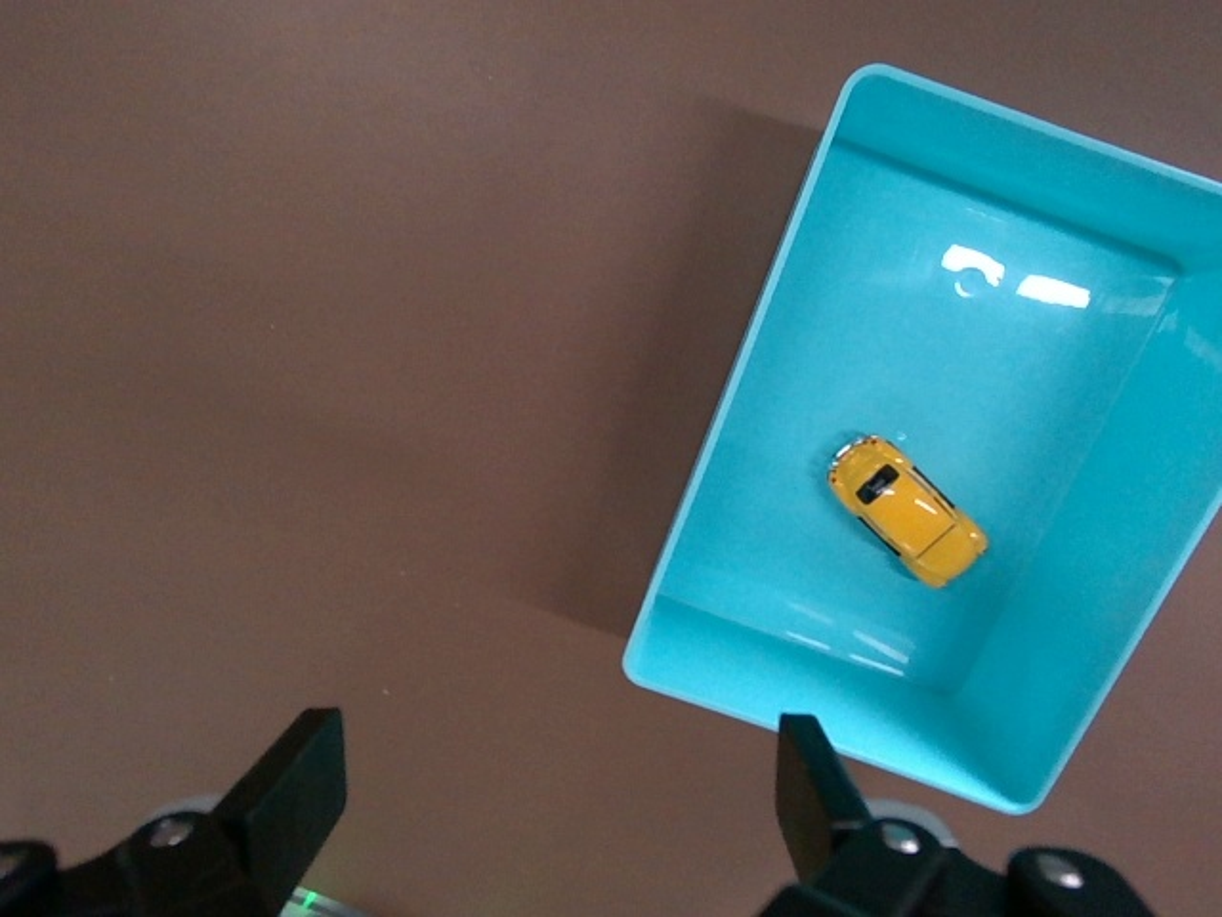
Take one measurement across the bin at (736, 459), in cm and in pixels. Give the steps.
True size: about 32.1 cm
Edge pixels: (856, 756), (1088, 137)
Size in pixels = sqrt((1088 - 856)^2 + (756 - 137)^2) = 661 px
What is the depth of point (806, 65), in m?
0.409
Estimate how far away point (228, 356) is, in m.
0.478
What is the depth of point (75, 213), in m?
0.463
